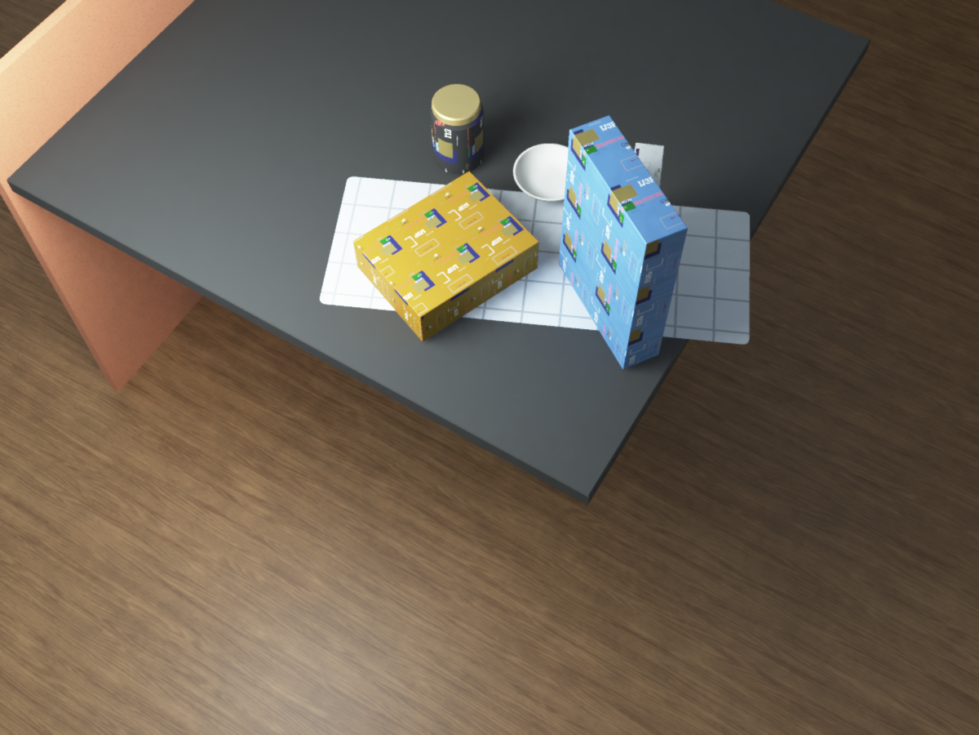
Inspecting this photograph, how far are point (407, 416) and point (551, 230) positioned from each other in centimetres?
69.9

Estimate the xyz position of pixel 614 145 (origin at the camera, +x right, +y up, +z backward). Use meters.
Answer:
(0.155, 0.275, -1.446)

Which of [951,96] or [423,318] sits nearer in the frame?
[423,318]

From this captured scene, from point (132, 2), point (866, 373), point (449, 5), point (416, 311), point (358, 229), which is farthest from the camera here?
point (866, 373)

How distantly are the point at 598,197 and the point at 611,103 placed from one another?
1.541 feet

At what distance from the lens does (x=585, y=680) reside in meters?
2.05

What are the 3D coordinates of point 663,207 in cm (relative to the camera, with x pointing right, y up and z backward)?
(20.9, 19.2, -139.7)

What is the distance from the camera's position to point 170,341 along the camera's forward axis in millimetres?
2409

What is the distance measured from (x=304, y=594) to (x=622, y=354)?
0.86 metres

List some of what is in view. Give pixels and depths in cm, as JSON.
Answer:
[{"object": "bowl", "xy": [542, 171], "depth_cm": 179.5}]

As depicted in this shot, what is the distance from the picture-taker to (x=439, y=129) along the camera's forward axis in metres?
1.72

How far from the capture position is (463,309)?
1653 mm

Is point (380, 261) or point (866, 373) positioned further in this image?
point (866, 373)

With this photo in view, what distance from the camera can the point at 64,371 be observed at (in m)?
2.37

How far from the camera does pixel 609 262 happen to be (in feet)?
4.94

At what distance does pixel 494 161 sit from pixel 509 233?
202 millimetres

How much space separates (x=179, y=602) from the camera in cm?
212.5

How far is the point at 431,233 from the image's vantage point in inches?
65.33
